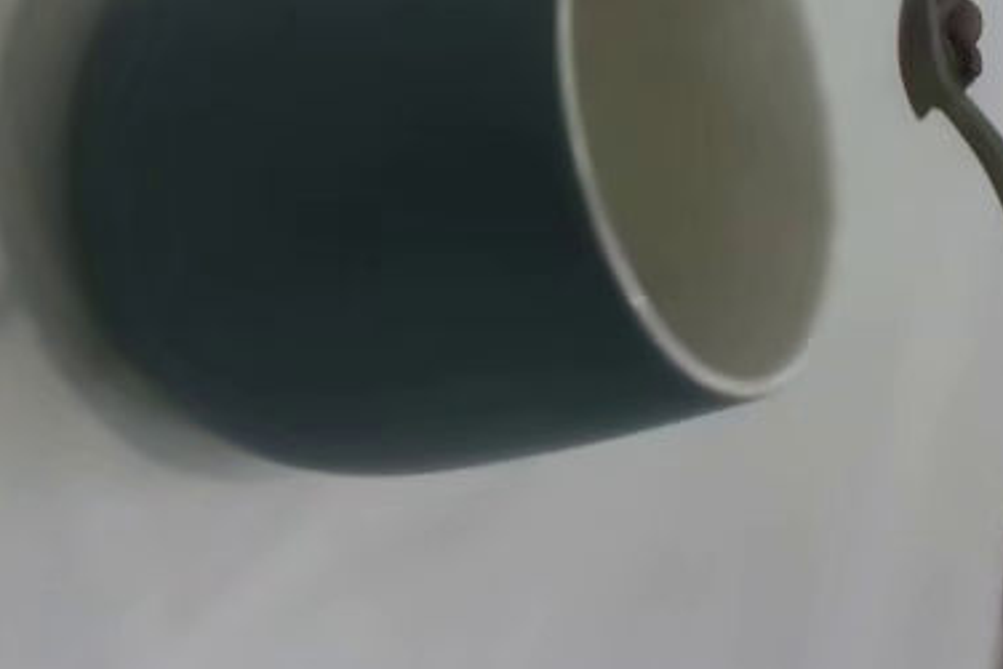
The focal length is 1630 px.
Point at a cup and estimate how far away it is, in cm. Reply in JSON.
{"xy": [337, 206], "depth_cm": 20.2}
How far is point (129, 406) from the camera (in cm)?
24.0
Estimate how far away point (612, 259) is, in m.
0.189
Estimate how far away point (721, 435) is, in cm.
39.6
